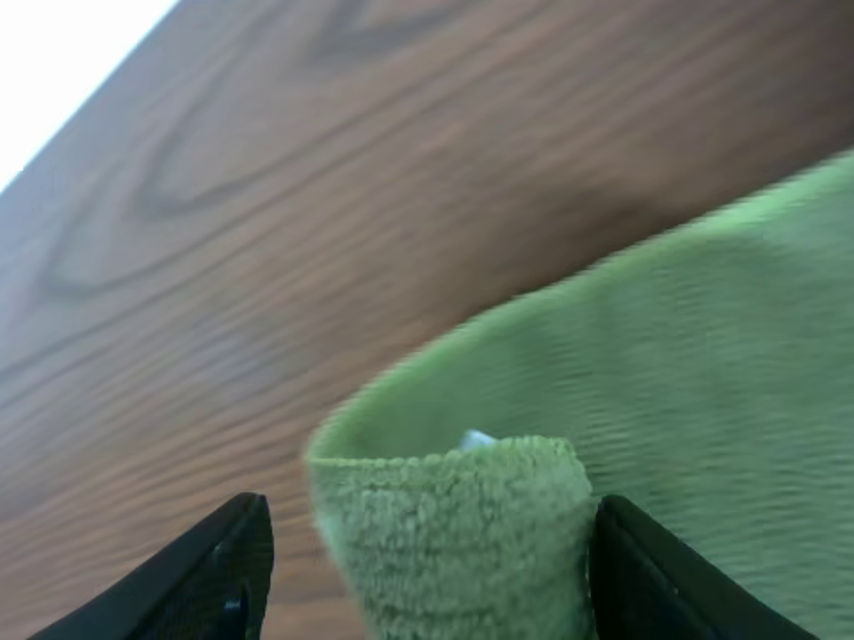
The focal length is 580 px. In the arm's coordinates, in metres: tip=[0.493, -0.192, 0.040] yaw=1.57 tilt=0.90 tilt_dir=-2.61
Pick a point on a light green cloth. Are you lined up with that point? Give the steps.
Light green cloth: at (751, 367)
Spot straight below the gripper: (420, 525)
Gap right in the image ≈ 0.050 m
Gap up in the image ≈ 0.028 m
Image right, in the arm's axes = (cos(yaw), sin(yaw)) = (cos(1.57), sin(1.57)) = (0.001, 1.000)
Image up, in the arm's axes = (-sin(yaw), cos(yaw)) = (-1.000, 0.001)
Move = gap right * image right + gap up * image up = 0.050 * (0.001, 1.000) + 0.028 * (-1.000, 0.001) = (-0.028, 0.050) m
Goal = tip + move = (0.493, -0.192) + (-0.028, 0.050) = (0.465, -0.142) m
Distance to move = sqrt((-0.028)^2 + 0.050^2) = 0.057 m
Lined up (within 0.02 m)? 0.057 >= 0.02, so no
